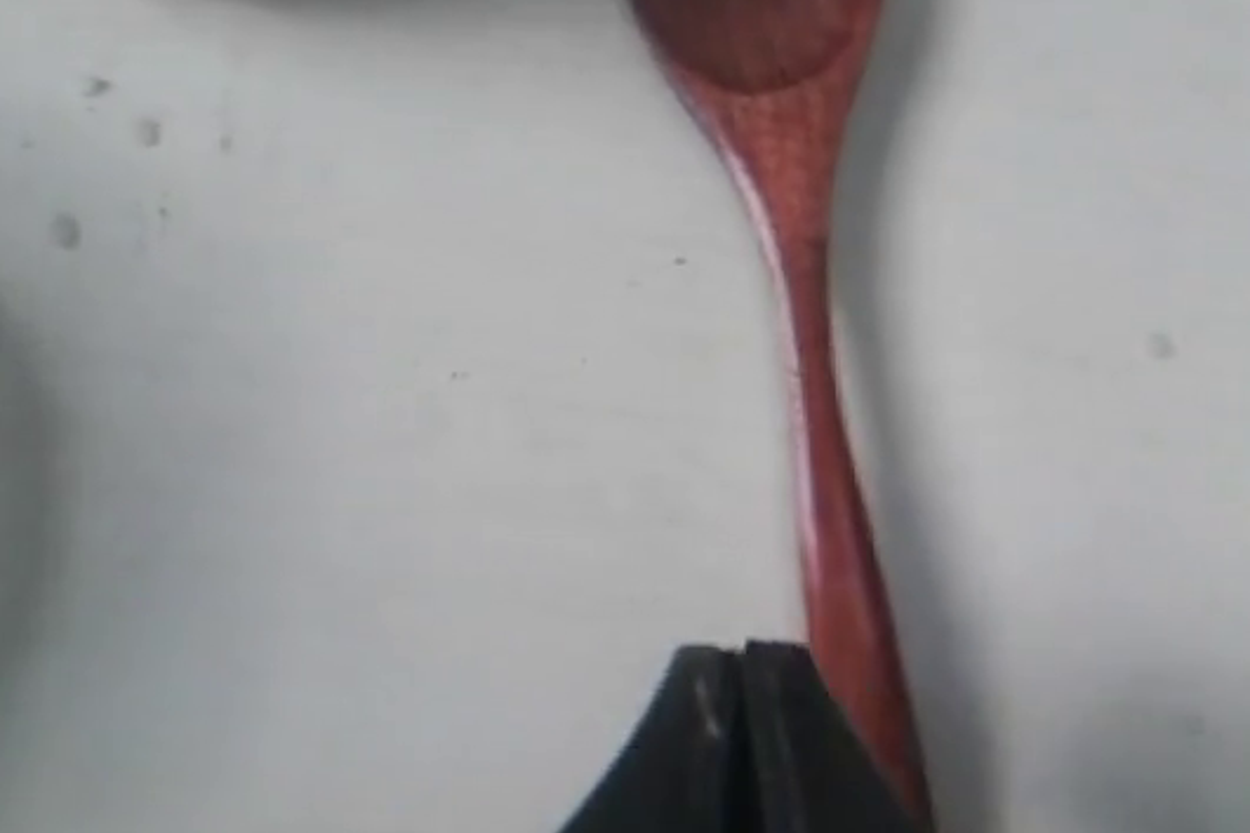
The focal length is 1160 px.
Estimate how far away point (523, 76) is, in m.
0.187
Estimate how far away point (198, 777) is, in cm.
17.0
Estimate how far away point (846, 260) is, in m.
0.182
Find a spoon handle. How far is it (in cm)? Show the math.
Location: (855, 648)
Opposite edges: (801, 548), (871, 535)
Apparent size = sqrt((871 - 801)**2 + (548 - 535)**2) = 71 px
Actual size ~ 1.0 cm
Depth = focal length * actual size / apparent size = 1160 * 1.0 / 71 = 16.3 cm
